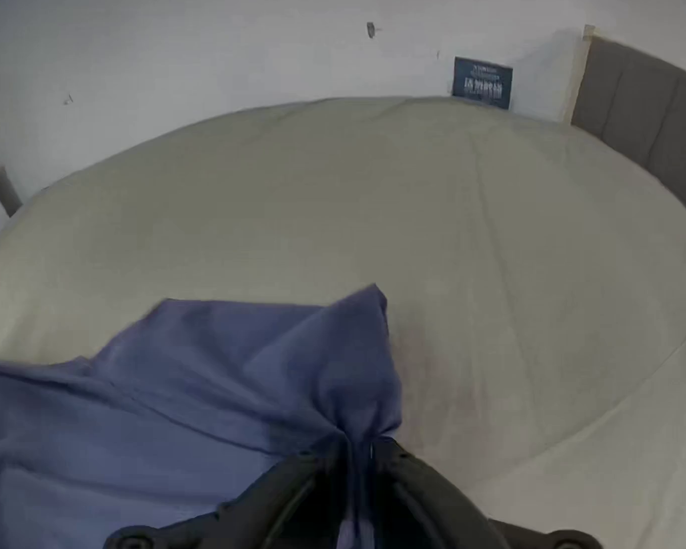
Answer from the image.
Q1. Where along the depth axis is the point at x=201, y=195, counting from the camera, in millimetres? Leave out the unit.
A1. 307

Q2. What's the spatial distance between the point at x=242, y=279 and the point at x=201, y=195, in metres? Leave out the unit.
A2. 0.173

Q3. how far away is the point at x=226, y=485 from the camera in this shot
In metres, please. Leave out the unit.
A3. 0.112

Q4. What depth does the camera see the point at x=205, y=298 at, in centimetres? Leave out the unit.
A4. 19.3

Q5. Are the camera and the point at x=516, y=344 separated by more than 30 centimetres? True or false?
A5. false

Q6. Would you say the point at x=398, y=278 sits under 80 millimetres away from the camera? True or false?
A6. false

